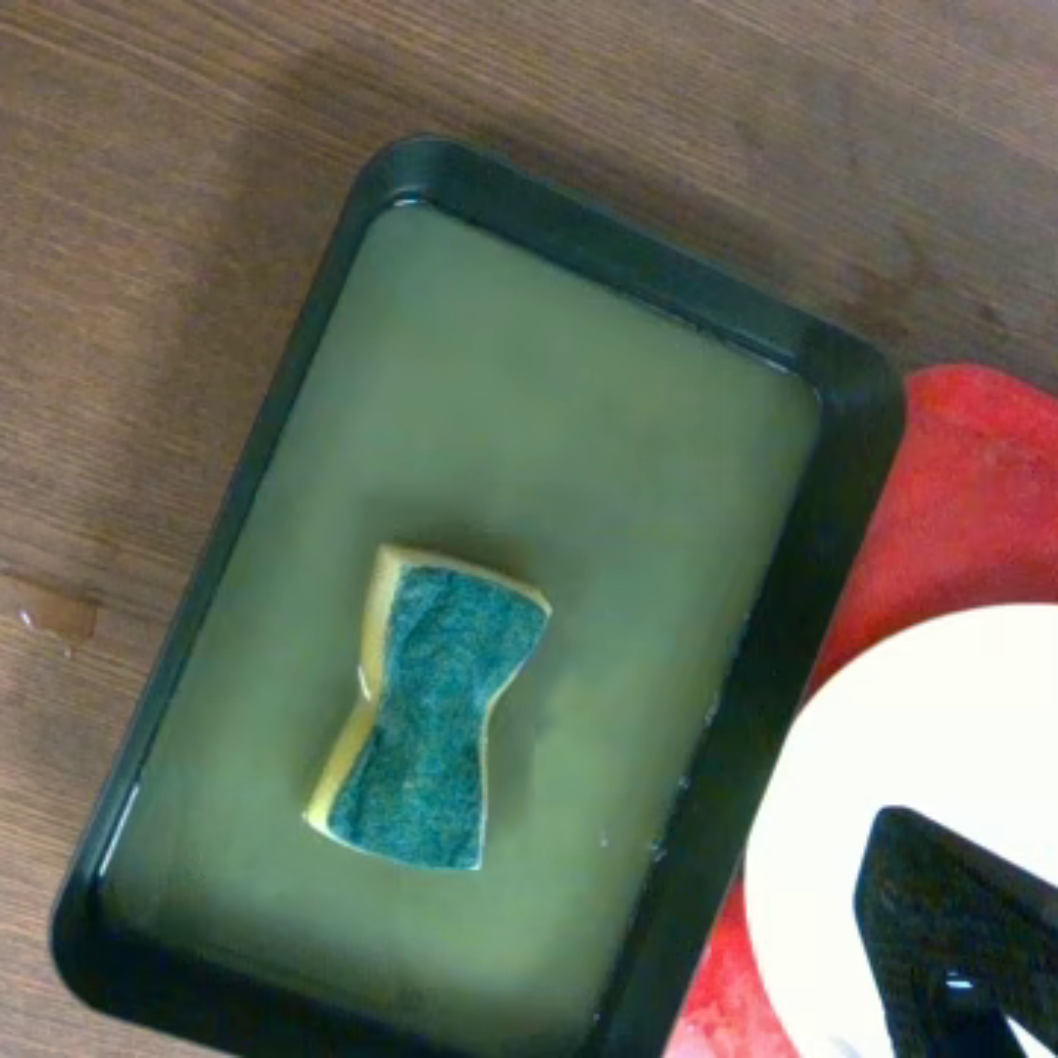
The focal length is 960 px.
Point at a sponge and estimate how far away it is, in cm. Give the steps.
Pixel: (456, 618)
Edges: (388, 855), (468, 567)
Size in the image = √((468 - 388)² + (855 - 567)²) = 299 px
True size ≈ 9.0 cm
Depth = focal length · true size / size in the image = 960 · 9.0 / 299 = 28.9 cm
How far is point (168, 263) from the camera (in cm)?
30.9
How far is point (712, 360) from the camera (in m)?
0.329
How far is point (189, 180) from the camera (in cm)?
31.1
